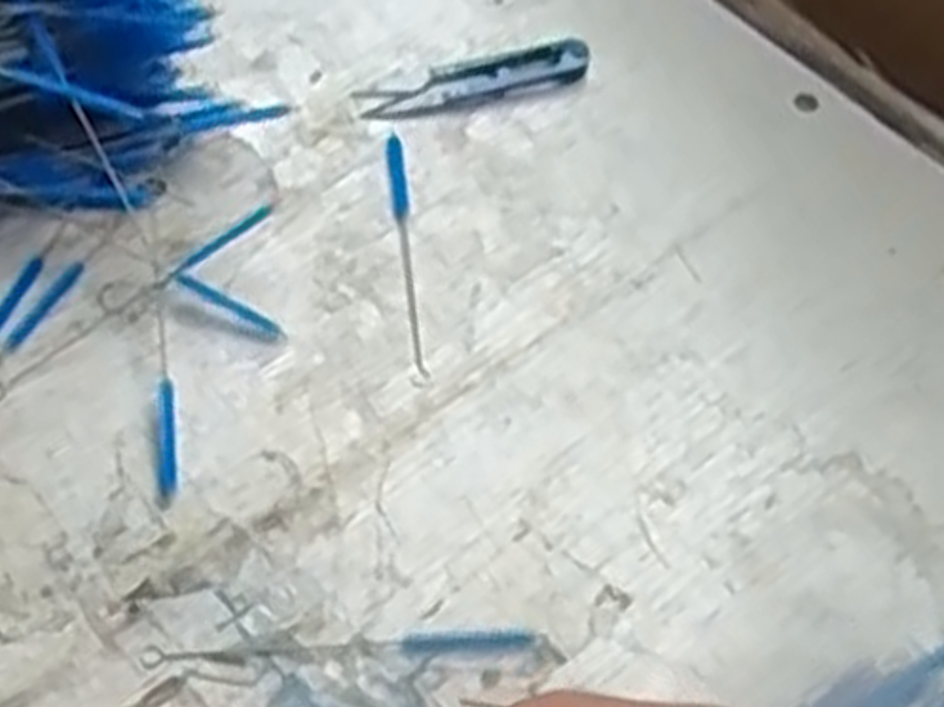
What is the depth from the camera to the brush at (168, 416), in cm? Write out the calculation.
Edge pixels: (162, 298), (168, 505)
Actual span parallel to the image plane ~ 7.4 cm
Span in the image = sqrt((168 - 162)**2 + (505 - 298)**2) = 207 px
Focal length ~ 1430 px
Distance from the camera = focal length * actual span / span in the image = 1430 * 7.4 / 207 = 51.1 cm
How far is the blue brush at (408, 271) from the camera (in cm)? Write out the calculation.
Edge pixels: (391, 133), (422, 380)
Actual span parallel to the image plane ~ 9.7 cm
Span in the image = sqrt((422 - 391)**2 + (380 - 133)**2) = 249 px
Distance from the camera = focal length * actual span / span in the image = 1430 * 9.7 / 249 = 55.7 cm
